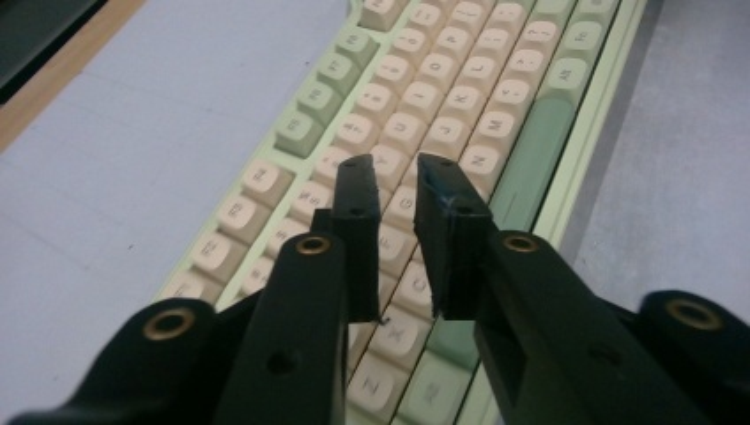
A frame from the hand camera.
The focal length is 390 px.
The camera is 16 centimeters above the tabletop.
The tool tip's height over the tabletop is 7 centimeters.
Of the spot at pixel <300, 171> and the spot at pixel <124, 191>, the spot at pixel <300, 171> is higher.
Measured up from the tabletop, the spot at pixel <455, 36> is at 3 centimeters.
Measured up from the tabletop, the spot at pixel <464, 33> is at 3 centimeters.
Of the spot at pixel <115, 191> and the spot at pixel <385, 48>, the spot at pixel <385, 48> is higher.
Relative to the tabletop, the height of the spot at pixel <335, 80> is 4 centimeters.
